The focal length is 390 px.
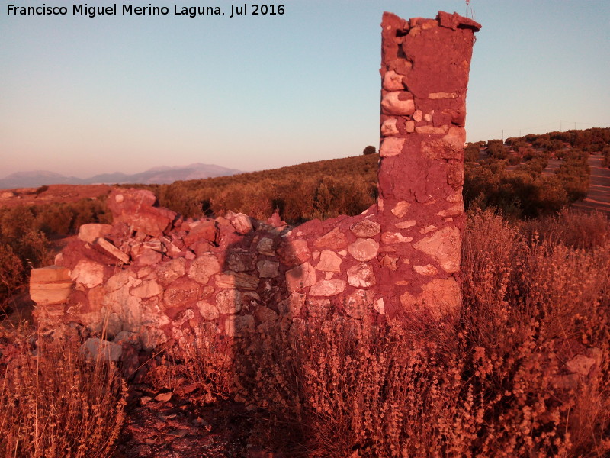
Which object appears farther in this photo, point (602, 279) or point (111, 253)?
point (111, 253)

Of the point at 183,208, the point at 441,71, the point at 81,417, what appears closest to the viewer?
the point at 81,417

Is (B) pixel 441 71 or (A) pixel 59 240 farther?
(A) pixel 59 240

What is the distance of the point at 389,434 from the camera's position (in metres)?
2.24

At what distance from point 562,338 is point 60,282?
4.44 metres

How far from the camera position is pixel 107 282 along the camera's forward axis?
379cm

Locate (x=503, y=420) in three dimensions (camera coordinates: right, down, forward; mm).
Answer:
(1225, 1183, 2375)

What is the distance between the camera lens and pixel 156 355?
3.70 meters

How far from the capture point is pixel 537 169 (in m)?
15.9

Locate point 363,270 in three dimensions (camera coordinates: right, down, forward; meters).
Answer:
(0.54, 0.38, 3.56)

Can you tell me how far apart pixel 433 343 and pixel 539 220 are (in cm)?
642

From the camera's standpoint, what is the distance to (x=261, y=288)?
3.78 meters

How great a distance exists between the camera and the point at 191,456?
2574mm

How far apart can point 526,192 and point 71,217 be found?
1479 cm

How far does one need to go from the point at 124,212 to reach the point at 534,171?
1567 centimetres

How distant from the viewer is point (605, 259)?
12.4 ft

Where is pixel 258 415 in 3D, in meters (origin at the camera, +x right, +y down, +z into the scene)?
(-0.35, 1.40, 2.88)

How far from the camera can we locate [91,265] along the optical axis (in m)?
3.81

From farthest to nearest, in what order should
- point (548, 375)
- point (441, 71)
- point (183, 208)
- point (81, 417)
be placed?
1. point (183, 208)
2. point (441, 71)
3. point (81, 417)
4. point (548, 375)

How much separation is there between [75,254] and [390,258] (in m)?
3.10

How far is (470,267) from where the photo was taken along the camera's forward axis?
3.54 metres

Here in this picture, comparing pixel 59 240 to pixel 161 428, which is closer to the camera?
pixel 161 428

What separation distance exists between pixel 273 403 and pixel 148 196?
2.72m
